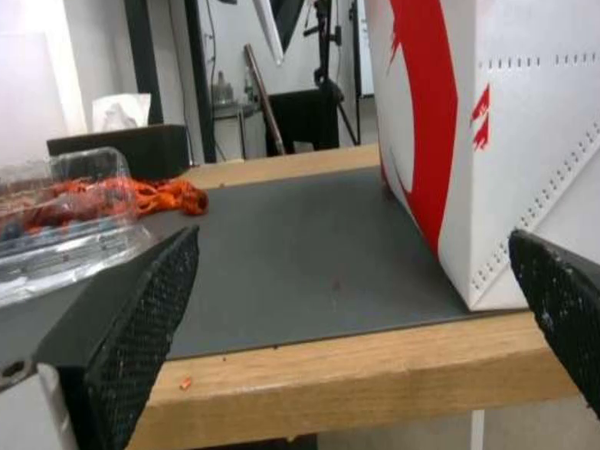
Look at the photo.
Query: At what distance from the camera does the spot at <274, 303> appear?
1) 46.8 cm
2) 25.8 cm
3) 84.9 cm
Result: 2)
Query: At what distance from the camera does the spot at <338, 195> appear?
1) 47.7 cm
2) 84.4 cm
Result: 1)
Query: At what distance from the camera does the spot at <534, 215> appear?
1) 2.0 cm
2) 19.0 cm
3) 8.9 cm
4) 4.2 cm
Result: 2)
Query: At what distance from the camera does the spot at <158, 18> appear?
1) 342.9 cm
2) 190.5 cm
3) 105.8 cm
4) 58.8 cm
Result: 3)
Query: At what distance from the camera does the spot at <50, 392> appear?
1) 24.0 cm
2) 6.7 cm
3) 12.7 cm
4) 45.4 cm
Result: 2)
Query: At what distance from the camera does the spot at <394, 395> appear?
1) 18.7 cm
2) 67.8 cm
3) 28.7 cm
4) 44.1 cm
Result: 1)
